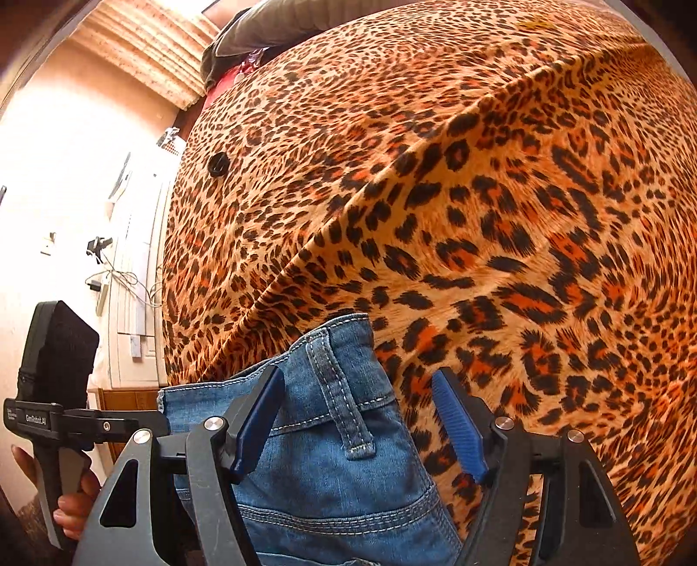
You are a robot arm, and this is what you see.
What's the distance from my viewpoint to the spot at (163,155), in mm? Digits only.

1354

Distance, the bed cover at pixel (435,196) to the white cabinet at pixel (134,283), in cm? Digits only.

153.9

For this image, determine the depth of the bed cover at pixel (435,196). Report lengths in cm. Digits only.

13.2

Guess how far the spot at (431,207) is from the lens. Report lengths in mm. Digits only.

132

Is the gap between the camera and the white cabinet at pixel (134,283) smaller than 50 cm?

no

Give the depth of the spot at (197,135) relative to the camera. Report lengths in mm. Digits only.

275

